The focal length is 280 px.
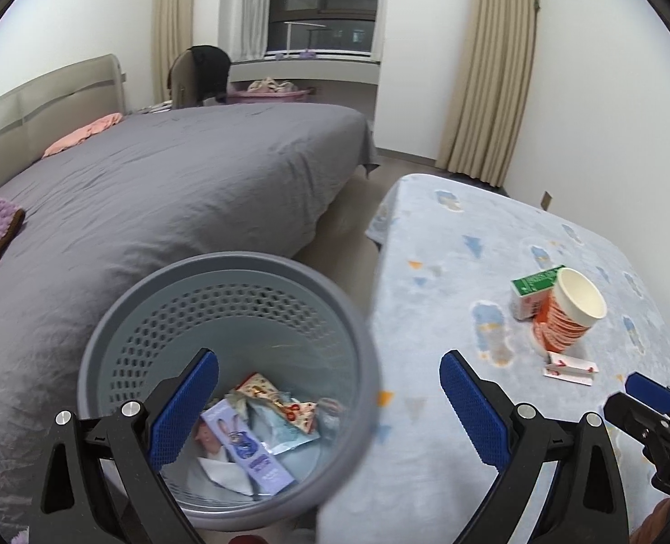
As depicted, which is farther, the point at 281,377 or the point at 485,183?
the point at 485,183

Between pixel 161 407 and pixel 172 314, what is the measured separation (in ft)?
0.849

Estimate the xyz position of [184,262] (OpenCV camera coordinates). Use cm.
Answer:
(-16.5, -1.1, 27.4)

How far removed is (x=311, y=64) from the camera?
186.3cm

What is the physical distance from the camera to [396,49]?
147.0 centimetres

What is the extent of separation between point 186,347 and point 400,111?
2.079 meters

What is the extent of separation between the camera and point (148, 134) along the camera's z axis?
0.779m

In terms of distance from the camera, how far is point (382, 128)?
6.300ft

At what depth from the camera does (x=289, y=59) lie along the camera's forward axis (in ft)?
6.208

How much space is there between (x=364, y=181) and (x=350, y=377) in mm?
1600

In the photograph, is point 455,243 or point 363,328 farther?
point 455,243

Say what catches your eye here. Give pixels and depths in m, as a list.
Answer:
- slim lilac box [248,451]: 0.303 m
- green-topped carton [533,290]: 0.245 m

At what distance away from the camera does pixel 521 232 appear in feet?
1.403

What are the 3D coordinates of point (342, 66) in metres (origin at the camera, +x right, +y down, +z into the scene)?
(0.071, -1.675, 1.807)

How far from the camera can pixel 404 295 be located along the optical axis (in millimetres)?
286

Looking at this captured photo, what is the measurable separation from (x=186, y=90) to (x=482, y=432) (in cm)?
222.6

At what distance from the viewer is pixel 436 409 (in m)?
0.191
